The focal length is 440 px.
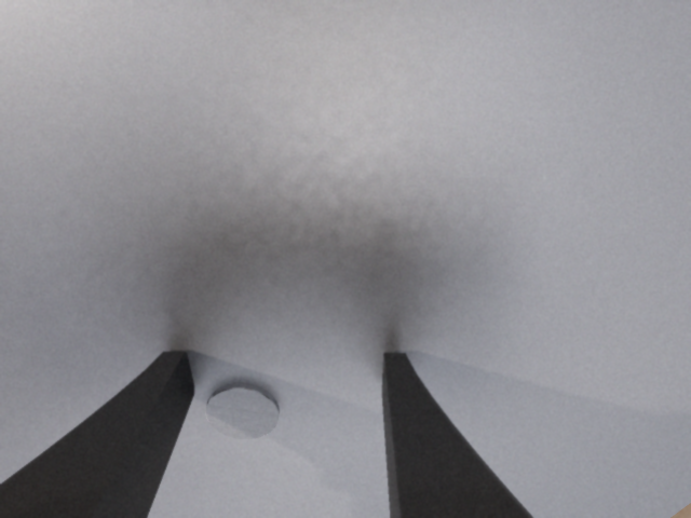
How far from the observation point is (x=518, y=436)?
0.122m

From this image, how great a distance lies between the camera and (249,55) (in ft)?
0.245

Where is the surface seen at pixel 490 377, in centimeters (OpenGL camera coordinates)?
(3.7, -3.0, -11.1)

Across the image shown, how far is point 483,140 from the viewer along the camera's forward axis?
0.082 m

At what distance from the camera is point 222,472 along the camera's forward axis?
0.127m

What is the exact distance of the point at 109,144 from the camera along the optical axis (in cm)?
8.2

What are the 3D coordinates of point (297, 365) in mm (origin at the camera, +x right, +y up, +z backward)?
(-12, -26, -108)

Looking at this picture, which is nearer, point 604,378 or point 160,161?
point 160,161

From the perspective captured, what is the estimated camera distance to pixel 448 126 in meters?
0.081

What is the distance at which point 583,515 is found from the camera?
0.458 feet

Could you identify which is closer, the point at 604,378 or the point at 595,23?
the point at 595,23

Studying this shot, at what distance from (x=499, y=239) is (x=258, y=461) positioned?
0.298ft

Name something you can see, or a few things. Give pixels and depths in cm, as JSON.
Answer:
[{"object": "coin", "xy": [242, 411], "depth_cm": 11.3}]

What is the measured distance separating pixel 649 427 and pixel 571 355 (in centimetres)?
3.8

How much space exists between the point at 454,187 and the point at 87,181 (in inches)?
2.82

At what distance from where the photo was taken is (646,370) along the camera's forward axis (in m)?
0.110

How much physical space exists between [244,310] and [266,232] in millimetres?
21
